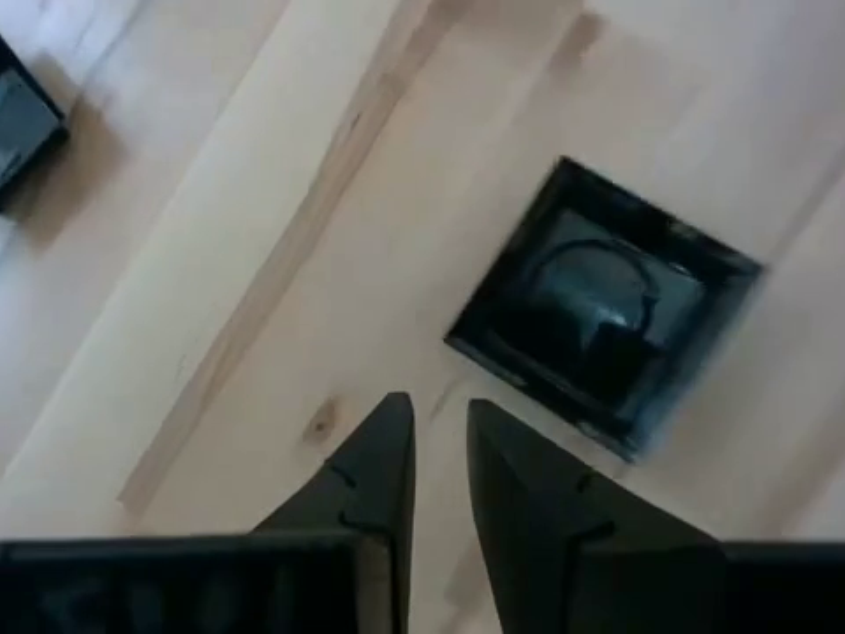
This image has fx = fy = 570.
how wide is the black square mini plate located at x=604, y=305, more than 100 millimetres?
Nope.
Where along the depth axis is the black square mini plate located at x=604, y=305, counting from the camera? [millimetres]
About 164 millimetres.
